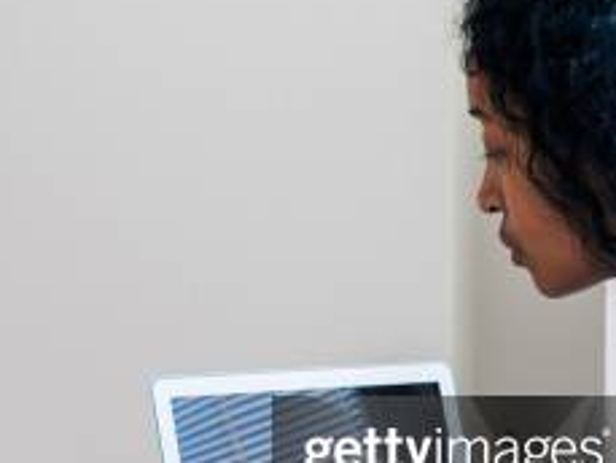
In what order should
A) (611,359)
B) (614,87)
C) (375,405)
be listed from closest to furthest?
(614,87) < (375,405) < (611,359)

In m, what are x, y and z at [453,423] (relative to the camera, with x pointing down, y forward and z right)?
(0.20, 2.02, 0.15)

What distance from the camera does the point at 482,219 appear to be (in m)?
2.85

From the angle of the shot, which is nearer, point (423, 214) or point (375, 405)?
point (375, 405)

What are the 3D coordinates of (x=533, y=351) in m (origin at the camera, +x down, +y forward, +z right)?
(0.17, 2.81, 0.32)

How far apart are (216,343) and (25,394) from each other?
0.99 ft

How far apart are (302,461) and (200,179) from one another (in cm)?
92

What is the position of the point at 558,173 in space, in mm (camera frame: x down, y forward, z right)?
(-39, 1347, 168)

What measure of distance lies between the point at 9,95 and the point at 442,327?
71 centimetres

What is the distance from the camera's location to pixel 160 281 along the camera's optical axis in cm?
278

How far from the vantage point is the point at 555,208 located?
1.35m

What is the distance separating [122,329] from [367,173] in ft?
1.37

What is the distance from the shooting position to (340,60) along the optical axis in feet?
8.94

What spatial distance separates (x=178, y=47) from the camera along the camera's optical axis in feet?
9.09

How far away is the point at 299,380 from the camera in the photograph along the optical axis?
193 centimetres

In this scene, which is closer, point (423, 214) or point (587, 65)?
point (587, 65)

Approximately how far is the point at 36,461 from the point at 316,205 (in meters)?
0.56

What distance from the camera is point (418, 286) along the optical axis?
2701mm

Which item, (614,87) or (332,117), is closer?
(614,87)

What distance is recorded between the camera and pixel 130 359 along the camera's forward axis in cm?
279

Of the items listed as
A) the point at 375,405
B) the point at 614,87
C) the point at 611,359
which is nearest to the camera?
the point at 614,87

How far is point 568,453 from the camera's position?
2.91 meters

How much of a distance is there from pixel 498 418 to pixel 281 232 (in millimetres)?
420
